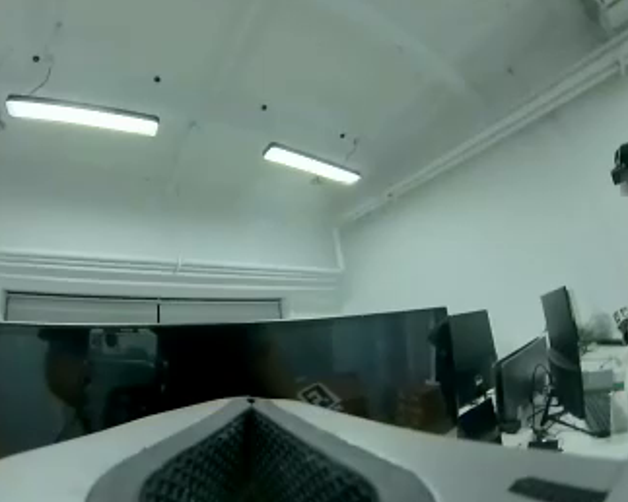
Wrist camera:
What is the depth value of pixel <426, 166>?
A: 610 cm B: 348 cm C: 199 cm D: 1068 cm
Answer: B
Tell me the distance from the camera to pixel <20, 53>.
A: 139 cm B: 224 cm
Answer: A
Tell me the distance between pixel <265, 22> and pixel <127, 261>.
A: 385 cm B: 576 cm C: 258 cm D: 862 cm
Answer: C
What is the Euclidean distance between pixel <461, 386> and pixel <343, 283>?
A: 182 cm B: 90 cm C: 367 cm
Answer: C
Is pixel <265, 22> out past 90 cm from the camera?
A: Yes B: No
Answer: A
Give the depth of pixel <343, 283> relative to the camera.
A: 241 cm B: 121 cm C: 959 cm D: 481 cm
Answer: D
